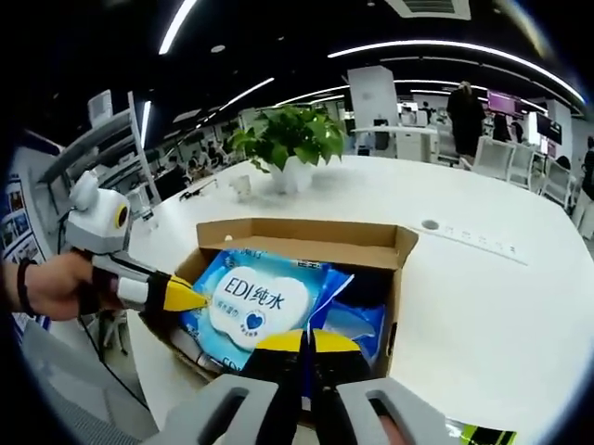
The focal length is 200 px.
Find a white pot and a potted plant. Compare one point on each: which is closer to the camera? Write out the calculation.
White pot: at (293, 180), depth ≈ 62.5 cm
Potted plant: at (293, 136), depth ≈ 51.1 cm
Depths: 51.1 < 62.5
Answer: potted plant
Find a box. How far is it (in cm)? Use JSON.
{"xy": [368, 240], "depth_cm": 33.2}
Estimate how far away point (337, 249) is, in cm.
29.9
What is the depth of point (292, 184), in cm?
63.3
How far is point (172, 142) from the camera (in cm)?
433.6
